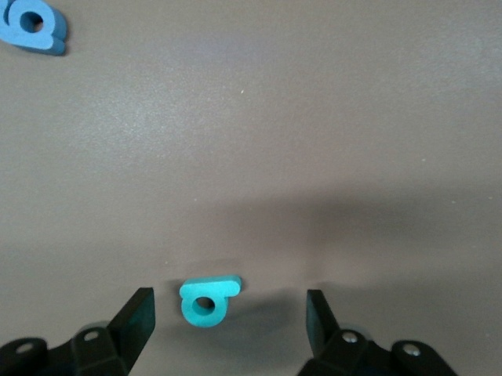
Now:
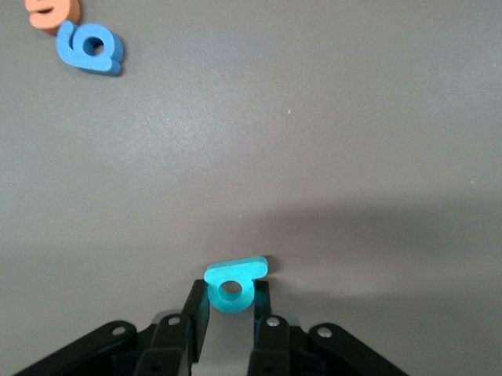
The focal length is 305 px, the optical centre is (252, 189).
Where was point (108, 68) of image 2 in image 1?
[49, 46]
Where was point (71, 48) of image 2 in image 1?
[7, 23]
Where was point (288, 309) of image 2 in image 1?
[246, 290]
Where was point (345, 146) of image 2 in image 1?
[298, 126]
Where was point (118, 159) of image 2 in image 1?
[67, 143]
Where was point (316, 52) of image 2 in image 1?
[268, 30]
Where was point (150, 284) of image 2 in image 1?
[106, 272]
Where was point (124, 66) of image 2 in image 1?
[68, 45]
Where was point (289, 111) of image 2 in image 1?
[241, 92]
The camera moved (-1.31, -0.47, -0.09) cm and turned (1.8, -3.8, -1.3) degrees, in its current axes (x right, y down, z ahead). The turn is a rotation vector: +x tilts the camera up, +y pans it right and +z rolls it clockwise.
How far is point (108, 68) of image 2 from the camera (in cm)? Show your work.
Match in image 1: (49, 46)
Lens distortion: small
Corrected for the turn = (49, 46) rotated by (-1.8, 3.8, 1.3) degrees = (82, 59)
Shift in x = 82 - 108 = -26 px
Pixels from centre = 82 - 252 = -170 px
Depth = (focal length · move right - pixels from centre · move ahead) / shift = (305 · (-1.31) - (-170) · (-0.09)) / (-26) = (-399.55 - 15.3) / (-26) = -414.85 / (-26) = 16.0 cm
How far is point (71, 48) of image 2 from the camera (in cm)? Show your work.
Match in image 1: (7, 23)
Lens distortion: small
Corrected for the turn = (7, 23) rotated by (-1.8, 3.8, 1.3) degrees = (46, 38)
Shift in x = 46 - 71 = -25 px
Pixels from centre = 46 - 252 = -206 px
Depth = (focal length · move right - pixels from centre · move ahead) / shift = (305 · (-1.31) - (-206) · (-0.09)) / (-25) = (-399.55 - 18.54) / (-25) = -418.09 / (-25) = 16.7 cm
